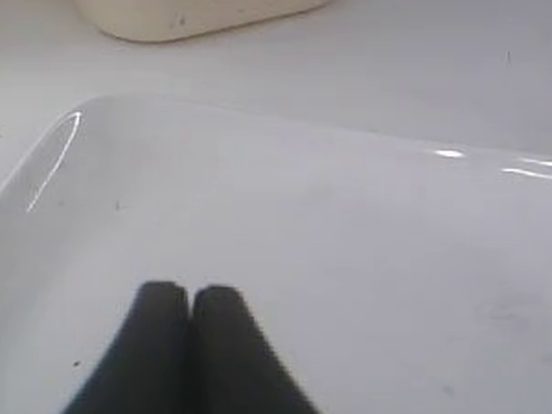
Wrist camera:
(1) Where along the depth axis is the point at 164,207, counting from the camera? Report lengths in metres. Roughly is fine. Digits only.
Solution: 0.39
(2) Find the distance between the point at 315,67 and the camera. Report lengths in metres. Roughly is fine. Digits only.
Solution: 0.47
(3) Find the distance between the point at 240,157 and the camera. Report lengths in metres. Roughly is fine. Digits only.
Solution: 0.41
